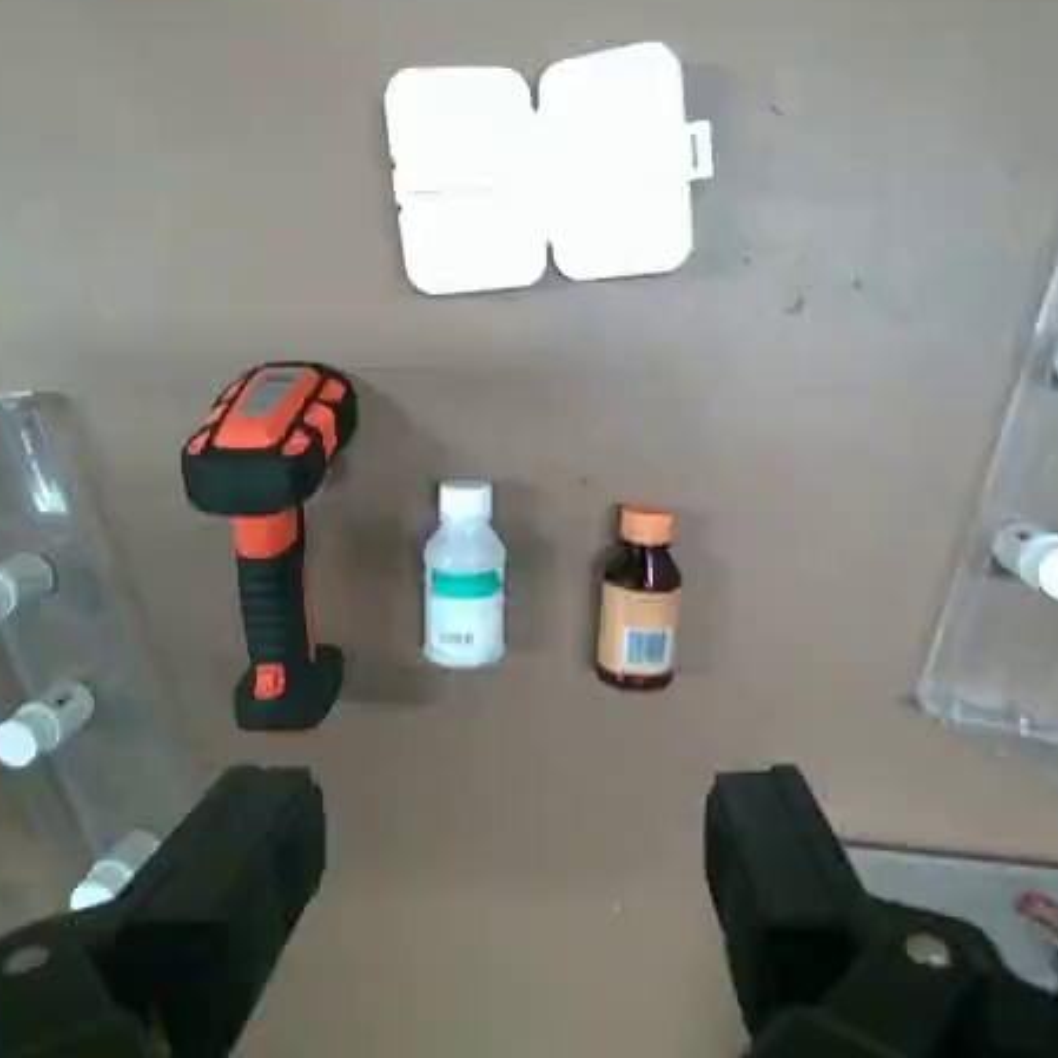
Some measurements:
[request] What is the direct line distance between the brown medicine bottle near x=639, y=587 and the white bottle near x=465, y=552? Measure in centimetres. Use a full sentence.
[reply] The Euclidean distance from the brown medicine bottle near x=639, y=587 to the white bottle near x=465, y=552 measures 9.6 cm.
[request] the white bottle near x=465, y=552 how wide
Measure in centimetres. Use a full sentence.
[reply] Edge to edge, the white bottle near x=465, y=552 spans 4.2 cm.
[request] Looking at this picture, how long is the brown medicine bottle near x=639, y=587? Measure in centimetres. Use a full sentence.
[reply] Judging from the image, the brown medicine bottle near x=639, y=587 is about 10.0 cm long.
